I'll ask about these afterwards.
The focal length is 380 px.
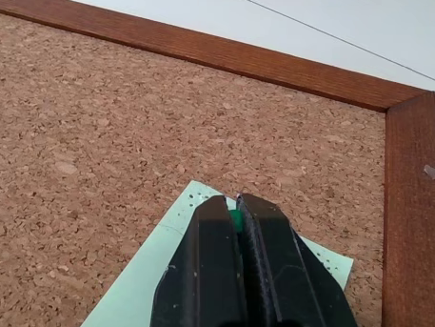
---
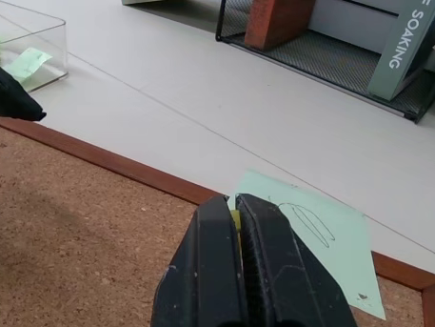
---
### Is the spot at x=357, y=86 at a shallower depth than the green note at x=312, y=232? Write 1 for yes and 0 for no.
0

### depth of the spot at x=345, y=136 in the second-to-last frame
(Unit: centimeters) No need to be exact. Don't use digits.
Thirteen centimetres

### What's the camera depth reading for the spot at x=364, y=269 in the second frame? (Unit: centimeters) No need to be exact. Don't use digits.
Twenty-two centimetres

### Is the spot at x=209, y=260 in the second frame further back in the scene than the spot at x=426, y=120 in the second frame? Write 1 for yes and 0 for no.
0

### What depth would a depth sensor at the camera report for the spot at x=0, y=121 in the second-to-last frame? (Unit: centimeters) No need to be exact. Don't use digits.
Twelve centimetres

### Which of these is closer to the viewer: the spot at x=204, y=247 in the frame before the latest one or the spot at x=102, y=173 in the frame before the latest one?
The spot at x=204, y=247 in the frame before the latest one

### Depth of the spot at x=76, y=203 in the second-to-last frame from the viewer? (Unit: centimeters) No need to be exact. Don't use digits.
Ten centimetres

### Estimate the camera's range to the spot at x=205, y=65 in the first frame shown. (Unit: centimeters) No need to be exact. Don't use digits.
Fourteen centimetres

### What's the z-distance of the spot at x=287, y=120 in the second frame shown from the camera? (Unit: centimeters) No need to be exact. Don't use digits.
Thirty-seven centimetres

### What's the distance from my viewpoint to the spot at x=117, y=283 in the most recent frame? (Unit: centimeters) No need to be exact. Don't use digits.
Eighteen centimetres

